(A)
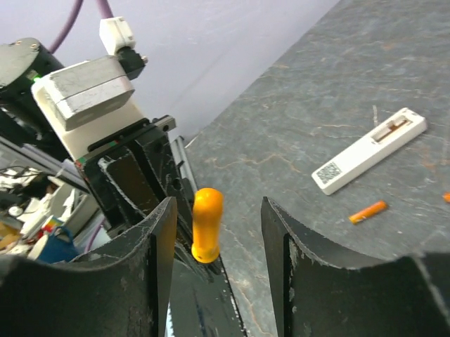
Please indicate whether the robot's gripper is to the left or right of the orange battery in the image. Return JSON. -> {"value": "left"}
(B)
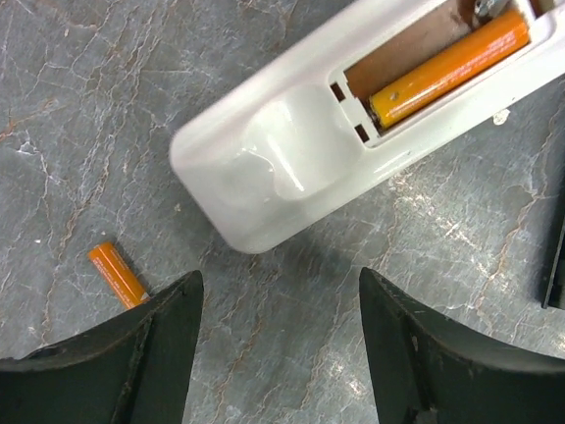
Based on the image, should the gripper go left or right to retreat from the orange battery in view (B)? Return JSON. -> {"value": "left"}
